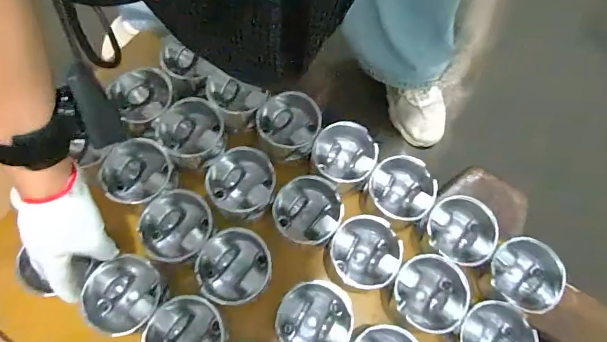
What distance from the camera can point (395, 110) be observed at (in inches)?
28.77

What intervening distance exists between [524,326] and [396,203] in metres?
0.204

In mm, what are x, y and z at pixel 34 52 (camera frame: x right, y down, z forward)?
(-194, -86, 279)

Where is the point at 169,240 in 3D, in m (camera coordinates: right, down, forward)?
(-0.173, 0.090, 0.496)

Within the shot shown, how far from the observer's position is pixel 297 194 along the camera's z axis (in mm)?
498

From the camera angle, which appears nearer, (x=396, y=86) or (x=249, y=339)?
(x=249, y=339)

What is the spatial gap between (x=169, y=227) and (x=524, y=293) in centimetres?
46.0

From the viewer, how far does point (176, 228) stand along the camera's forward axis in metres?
0.500

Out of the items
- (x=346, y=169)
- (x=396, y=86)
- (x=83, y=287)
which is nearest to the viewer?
(x=83, y=287)

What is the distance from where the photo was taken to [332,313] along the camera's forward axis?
463 millimetres

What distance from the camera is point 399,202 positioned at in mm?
532

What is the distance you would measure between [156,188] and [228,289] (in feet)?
0.512

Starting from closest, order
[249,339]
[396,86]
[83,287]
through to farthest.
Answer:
[83,287] < [249,339] < [396,86]

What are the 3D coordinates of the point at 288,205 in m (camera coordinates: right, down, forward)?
(-0.019, 0.045, 0.494)

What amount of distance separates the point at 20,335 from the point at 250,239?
30.0 centimetres

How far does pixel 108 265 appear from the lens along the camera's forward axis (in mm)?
454

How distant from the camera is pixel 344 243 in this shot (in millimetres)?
471

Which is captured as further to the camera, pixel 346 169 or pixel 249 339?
pixel 346 169

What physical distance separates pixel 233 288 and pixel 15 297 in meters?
0.281

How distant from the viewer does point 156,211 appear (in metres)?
0.477

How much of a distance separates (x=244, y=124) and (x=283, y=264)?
21.4 cm

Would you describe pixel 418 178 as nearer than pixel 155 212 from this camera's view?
No

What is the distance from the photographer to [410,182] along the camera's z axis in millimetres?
544
